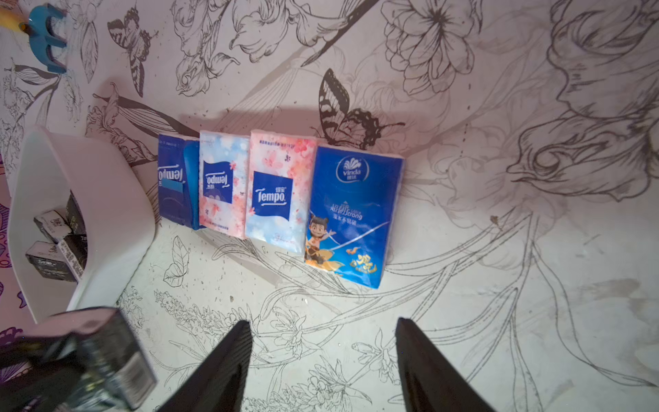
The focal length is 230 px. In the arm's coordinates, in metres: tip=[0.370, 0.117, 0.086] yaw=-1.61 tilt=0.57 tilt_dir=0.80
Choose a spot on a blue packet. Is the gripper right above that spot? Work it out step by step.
Blue packet: pixel (358, 178)
Going straight down, the gripper lands at: (360, 283)
Error right in the image ≈ -0.002 m
Error up in the image ≈ 0.060 m
Image right, in the arm's axes = (cos(yaw), sin(yaw)) = (cos(-1.61), sin(-1.61)) = (-0.039, -0.999)
Image up, in the arm's axes = (-sin(yaw), cos(yaw)) = (0.999, -0.039)
Move = error right × image right + error up × image up = -0.002 × (-0.039, -0.999) + 0.060 × (0.999, -0.039) = (0.060, 0.000) m
New position = tip + move = (0.370, 0.117) + (0.060, 0.000) = (0.430, 0.117) m
Distance to move = √(0.060² + 0.000²) = 0.060 m
Lined up (within 0.02 m)? 0.060 ≥ 0.02, so no
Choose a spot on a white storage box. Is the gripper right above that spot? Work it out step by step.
White storage box: pixel (65, 163)
Going straight down, the gripper lands at: (360, 283)
Error right in the image ≈ -0.275 m
Error up in the image ≈ 0.070 m
Image right, in the arm's axes = (cos(yaw), sin(yaw)) = (cos(-1.61), sin(-1.61)) = (-0.039, -0.999)
Image up, in the arm's axes = (-sin(yaw), cos(yaw)) = (0.999, -0.039)
Move = error right × image right + error up × image up = -0.275 × (-0.039, -0.999) + 0.070 × (0.999, -0.039) = (0.081, 0.272) m
New position = tip + move = (0.370, 0.117) + (0.081, 0.272) = (0.451, 0.389) m
Distance to move = √(0.081² + 0.272²) = 0.284 m
Lined up (within 0.02 m)? 0.284 ≥ 0.02, so no
